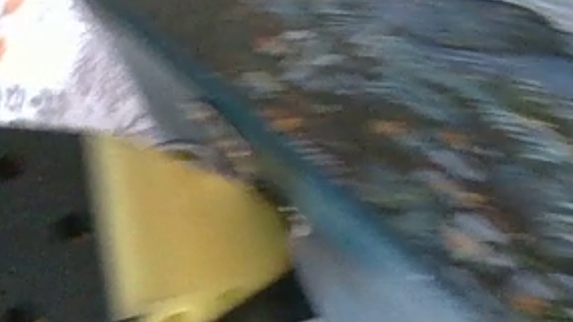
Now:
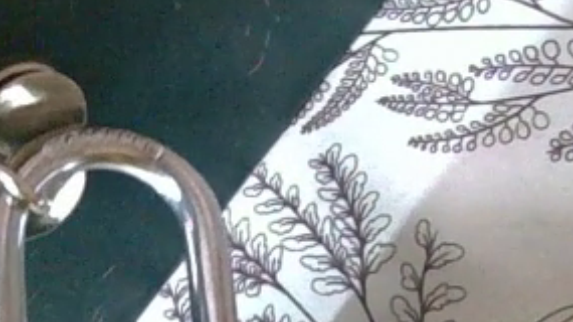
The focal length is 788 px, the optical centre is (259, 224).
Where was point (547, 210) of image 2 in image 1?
out of view
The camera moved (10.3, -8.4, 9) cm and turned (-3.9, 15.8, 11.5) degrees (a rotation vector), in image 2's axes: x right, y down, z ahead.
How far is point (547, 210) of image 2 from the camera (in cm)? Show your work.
In image 1: out of view, so can't triangulate
Depth by eye ≈ 9.9 cm
